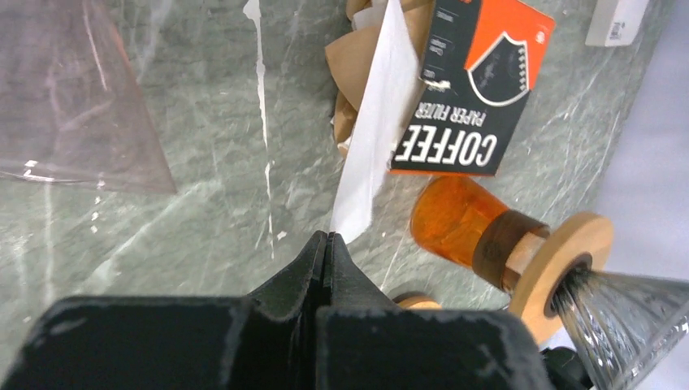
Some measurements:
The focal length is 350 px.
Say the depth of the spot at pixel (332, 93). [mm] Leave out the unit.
259

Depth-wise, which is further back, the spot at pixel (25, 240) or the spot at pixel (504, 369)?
spot at pixel (25, 240)

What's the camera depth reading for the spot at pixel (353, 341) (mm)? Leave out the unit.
32

